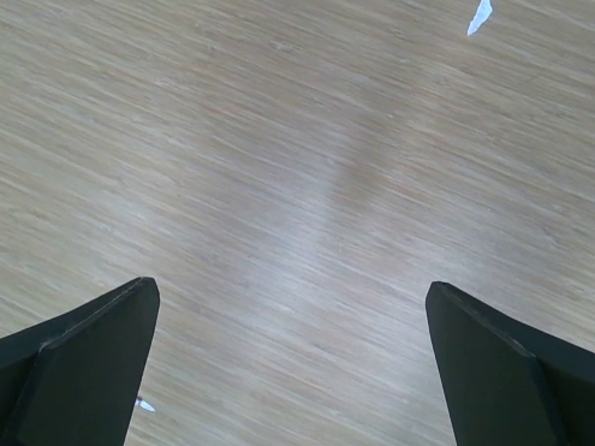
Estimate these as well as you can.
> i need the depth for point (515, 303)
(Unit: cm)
36.8 centimetres.
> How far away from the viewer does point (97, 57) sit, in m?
0.398 metres.
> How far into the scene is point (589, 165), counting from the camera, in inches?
13.6 inches.
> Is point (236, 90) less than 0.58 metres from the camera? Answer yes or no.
Yes.
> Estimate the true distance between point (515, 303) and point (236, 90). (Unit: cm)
27.9 centimetres.
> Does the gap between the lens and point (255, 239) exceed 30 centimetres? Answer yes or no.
Yes.
